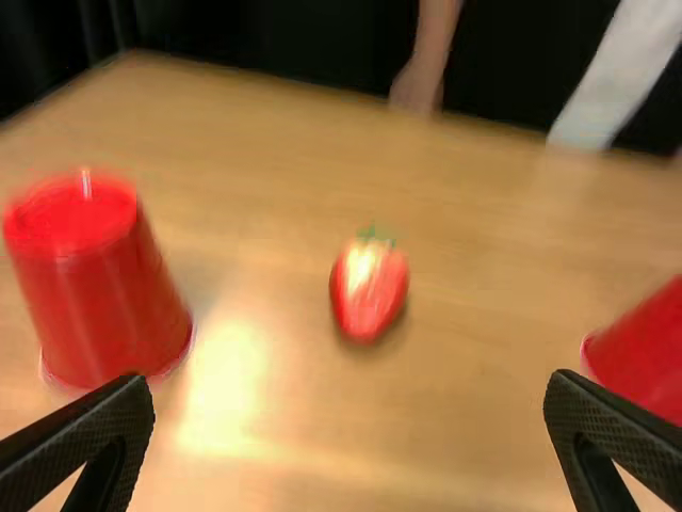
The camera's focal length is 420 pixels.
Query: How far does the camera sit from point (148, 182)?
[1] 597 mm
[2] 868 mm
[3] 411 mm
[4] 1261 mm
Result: [3] 411 mm
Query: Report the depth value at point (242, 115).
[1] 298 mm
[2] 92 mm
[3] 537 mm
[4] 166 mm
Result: [3] 537 mm
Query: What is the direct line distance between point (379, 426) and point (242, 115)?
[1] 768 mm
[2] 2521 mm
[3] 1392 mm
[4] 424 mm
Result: [4] 424 mm
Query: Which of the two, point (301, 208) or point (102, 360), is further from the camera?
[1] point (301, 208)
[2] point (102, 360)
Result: [1] point (301, 208)
